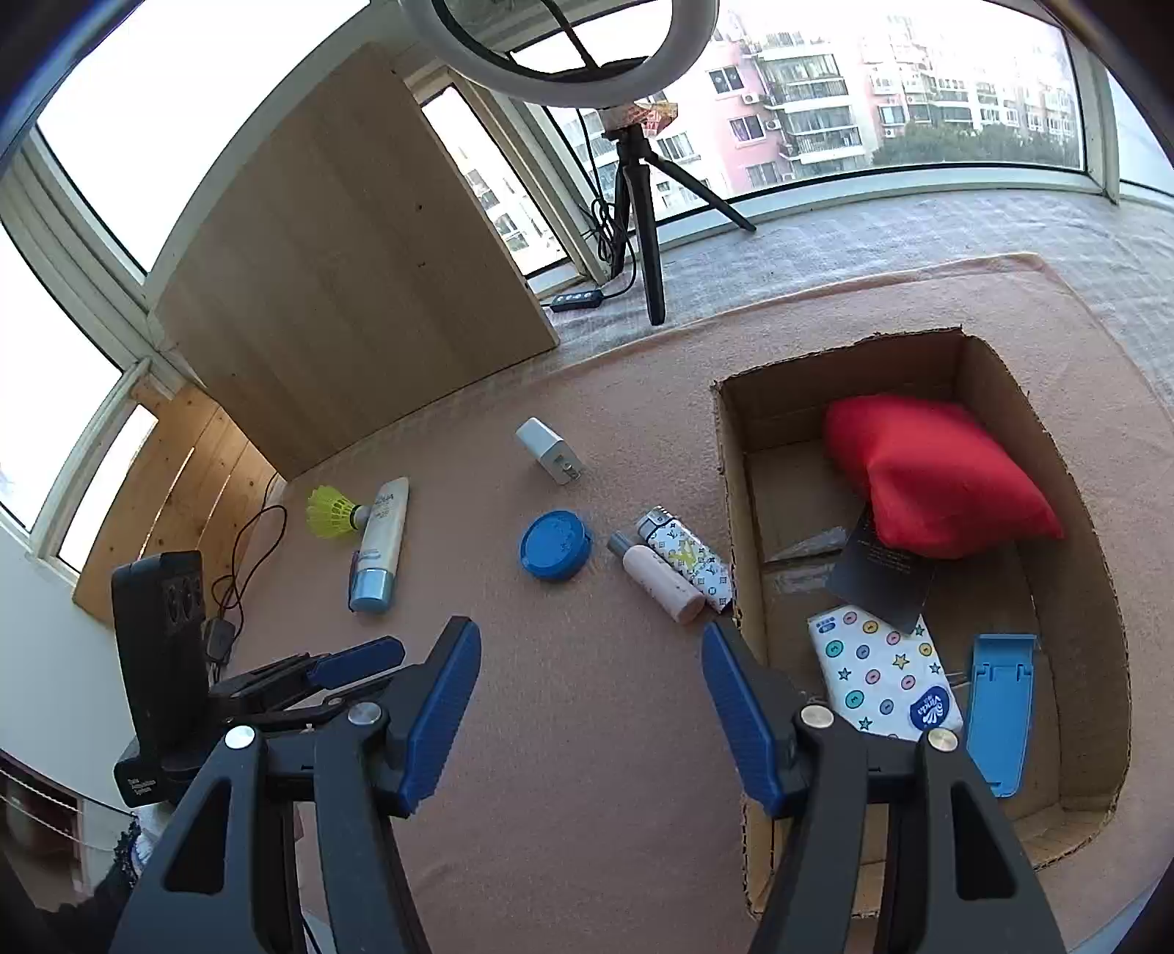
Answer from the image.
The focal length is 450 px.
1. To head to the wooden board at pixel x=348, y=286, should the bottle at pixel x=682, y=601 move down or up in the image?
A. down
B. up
B.
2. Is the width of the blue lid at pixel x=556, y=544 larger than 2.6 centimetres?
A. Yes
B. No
A.
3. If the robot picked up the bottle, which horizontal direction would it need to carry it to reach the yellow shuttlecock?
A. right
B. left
B.
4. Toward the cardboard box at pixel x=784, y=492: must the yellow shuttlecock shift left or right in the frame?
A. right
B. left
A.
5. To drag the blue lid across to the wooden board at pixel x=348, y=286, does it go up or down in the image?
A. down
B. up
B.
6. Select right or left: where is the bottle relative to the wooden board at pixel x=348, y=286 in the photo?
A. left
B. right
B.
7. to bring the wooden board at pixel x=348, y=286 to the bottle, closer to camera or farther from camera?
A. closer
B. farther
A.
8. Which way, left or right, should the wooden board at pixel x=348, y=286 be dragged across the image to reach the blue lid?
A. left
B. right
B.
